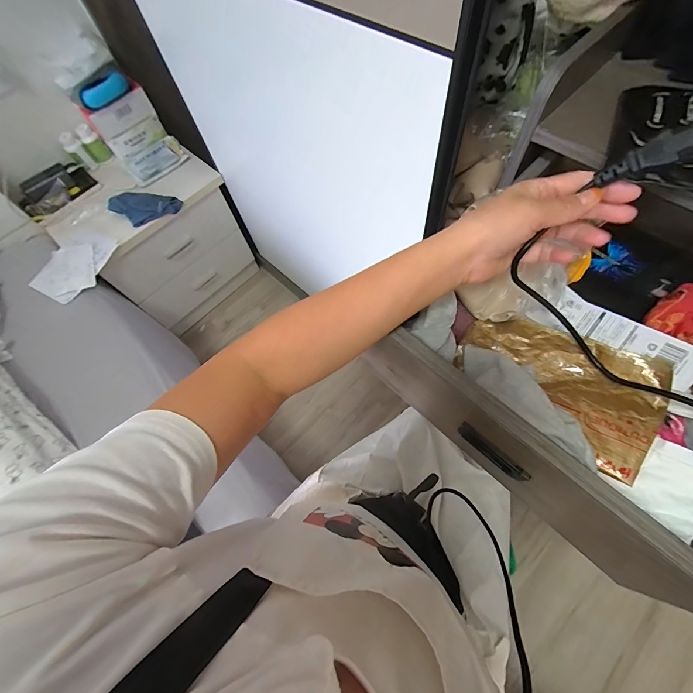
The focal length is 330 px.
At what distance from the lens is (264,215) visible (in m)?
1.442

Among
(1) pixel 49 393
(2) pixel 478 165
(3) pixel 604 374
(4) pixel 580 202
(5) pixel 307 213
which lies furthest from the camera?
(5) pixel 307 213

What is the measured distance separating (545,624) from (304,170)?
174.7 centimetres

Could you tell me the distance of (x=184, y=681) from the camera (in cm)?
15.3

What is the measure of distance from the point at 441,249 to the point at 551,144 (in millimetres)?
280

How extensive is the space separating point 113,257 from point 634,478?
1154 millimetres

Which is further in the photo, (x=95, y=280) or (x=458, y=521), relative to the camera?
(x=95, y=280)

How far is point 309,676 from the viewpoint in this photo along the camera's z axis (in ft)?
0.565

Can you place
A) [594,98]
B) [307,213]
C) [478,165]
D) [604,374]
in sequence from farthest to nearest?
[307,213], [478,165], [594,98], [604,374]

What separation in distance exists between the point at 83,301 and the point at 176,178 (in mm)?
481

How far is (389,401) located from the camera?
116.8 cm

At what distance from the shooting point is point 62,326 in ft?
2.886

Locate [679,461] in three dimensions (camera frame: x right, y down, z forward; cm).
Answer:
(28.2, 9.8, 28.0)

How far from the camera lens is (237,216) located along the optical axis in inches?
48.11

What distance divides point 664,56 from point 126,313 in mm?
1263

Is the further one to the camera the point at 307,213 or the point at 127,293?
the point at 307,213

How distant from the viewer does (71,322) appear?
897 mm

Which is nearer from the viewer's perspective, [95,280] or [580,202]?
[580,202]

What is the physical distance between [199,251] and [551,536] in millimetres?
1428

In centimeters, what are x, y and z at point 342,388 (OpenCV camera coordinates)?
(-1.6, 15.5, 120.5)

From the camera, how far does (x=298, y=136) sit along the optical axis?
1318 millimetres

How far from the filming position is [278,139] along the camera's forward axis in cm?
127.0

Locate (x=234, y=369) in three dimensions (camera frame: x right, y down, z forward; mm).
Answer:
(-94, 19, 277)
